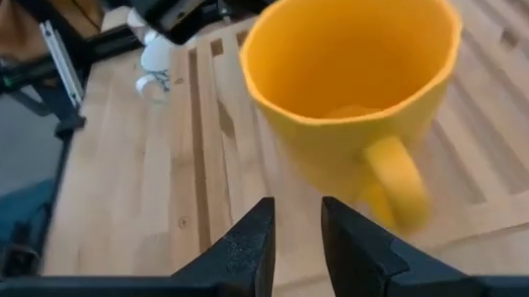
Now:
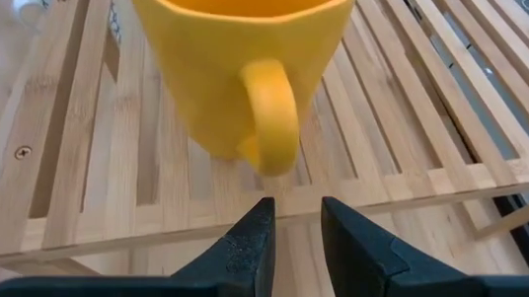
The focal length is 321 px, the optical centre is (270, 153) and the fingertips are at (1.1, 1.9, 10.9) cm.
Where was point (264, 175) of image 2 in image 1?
[398, 227]
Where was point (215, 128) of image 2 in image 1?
[339, 185]
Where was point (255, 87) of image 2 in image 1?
[378, 165]
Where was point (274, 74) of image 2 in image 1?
[394, 150]
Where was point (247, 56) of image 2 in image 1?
[366, 141]
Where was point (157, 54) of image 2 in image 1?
[285, 144]
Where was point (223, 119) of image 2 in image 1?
[346, 180]
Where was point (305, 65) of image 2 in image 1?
[416, 129]
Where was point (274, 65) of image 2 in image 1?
[391, 141]
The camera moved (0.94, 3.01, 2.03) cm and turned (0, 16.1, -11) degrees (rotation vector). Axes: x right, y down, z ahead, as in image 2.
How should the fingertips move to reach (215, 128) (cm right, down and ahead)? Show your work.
In image 1: (339, 185)
Lens distortion: small
Corrected for the turn = (339, 185) rotated by (0, -16.1, 11) degrees = (241, 188)
Shift in y = 188 − 128 = 60 px
Pixels from centre = 188 − 153 = 35 px
Depth = (focal length × move down − pixels from centre × move ahead) / shift = (321 × 3.01 − 35 × 2.03) / 60 = (966.21 − 71.05) / 60 = 895.16 / 60 = 14.9 cm
Right of the camera = (x − centre x) × depth / focal length = (215 − 270) × 14.9 / 321 = -2.6 cm
Down from the camera = (y − centre y) × depth / focal length = (128 − 153) × 14.9 / 321 = -1.2 cm
From the fingertips = (right, down, depth) − fingertips = (-2.6, -1.2, 14.9) − (1.1, 1.9, 10.9) = (-3.7, -3.1, 4.0) cm
Between the fingers? no
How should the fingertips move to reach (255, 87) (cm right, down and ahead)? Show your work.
In image 1: (378, 165)
Lens distortion: small
Corrected for the turn = (378, 165) rotated by (0, -16.1, 11) degrees = (281, 175)
Shift in y = 175 − 87 = 88 px
Pixels from centre = 175 − 153 = 22 px
Depth = (focal length × move down − pixels from centre × move ahead) / shift = (321 × 3.01 − 22 × 2.03) / 88 = (966.21 − 44.66) / 88 = 921.55 / 88 = 10.5 cm
Right of the camera = (x − centre x) × depth / focal length = (255 − 270) × 10.5 / 321 = -0.5 cm
Down from the camera = (y − centre y) × depth / focal length = (87 − 153) × 10.5 / 321 = -2.2 cm
From the fingertips = (right, down, depth) − fingertips = (-0.5, -2.2, 10.5) − (1.1, 1.9, 10.9) = (-1.6, -4.1, -0.4) cm
Between the fingers? no
